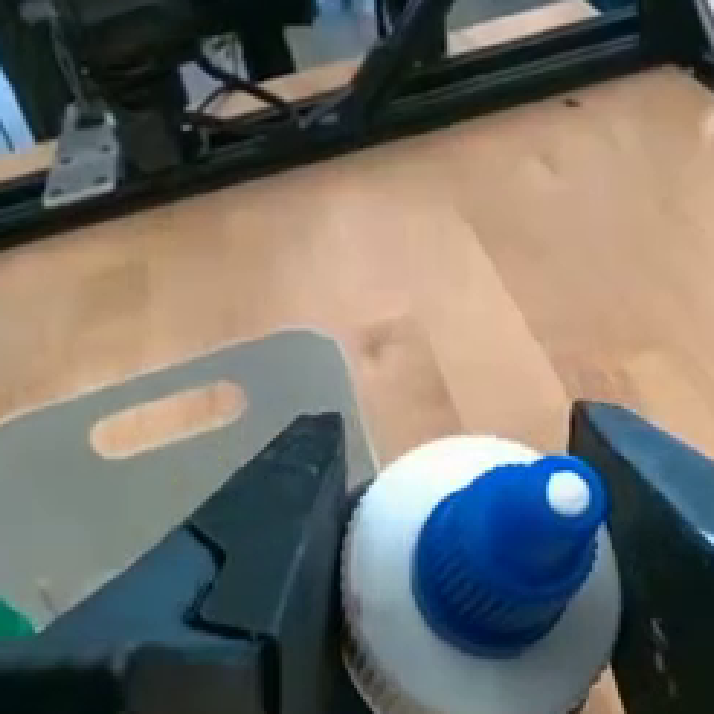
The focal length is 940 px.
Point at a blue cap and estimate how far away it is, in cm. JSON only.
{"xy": [465, 605], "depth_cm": 7.7}
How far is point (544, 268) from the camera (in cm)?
48.6
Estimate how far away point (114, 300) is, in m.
0.552
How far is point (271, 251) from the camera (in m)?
0.563
